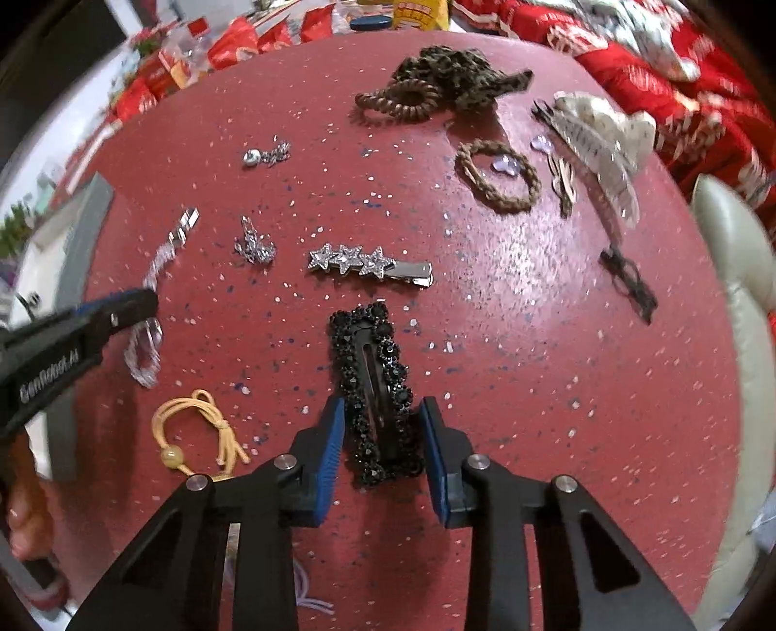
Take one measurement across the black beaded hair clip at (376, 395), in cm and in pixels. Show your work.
Physical span ≈ 7.9 cm
Edge pixels: (359, 307), (393, 478)
Apparent span = √((393 − 359)² + (478 − 307)²) = 174 px
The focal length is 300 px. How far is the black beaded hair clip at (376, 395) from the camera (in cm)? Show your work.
Distance from the camera = focal length × physical span / apparent span = 300 × 7.9 / 174 = 13.6 cm
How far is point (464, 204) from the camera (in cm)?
15.5
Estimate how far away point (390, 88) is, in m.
0.172
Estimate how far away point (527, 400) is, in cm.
12.6
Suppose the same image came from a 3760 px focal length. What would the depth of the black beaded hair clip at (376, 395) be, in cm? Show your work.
Distance from the camera = focal length × physical span / apparent span = 3760 × 7.9 / 174 = 170.7 cm
